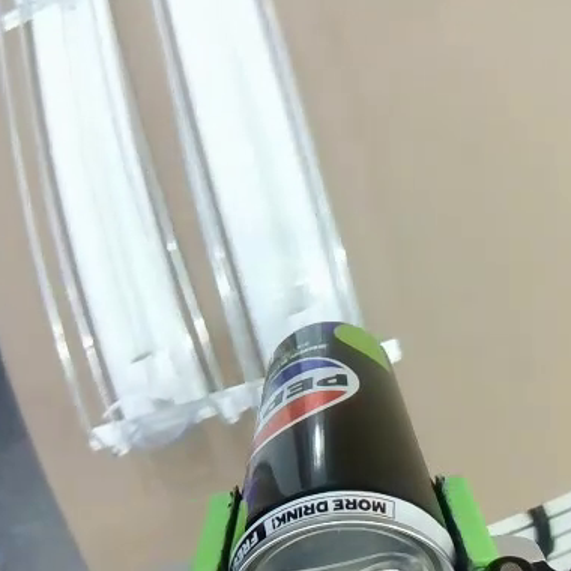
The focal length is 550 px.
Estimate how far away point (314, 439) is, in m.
0.13
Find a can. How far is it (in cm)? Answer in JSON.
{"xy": [341, 562], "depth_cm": 10.7}
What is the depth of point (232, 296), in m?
0.40
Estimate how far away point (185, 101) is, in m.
0.38
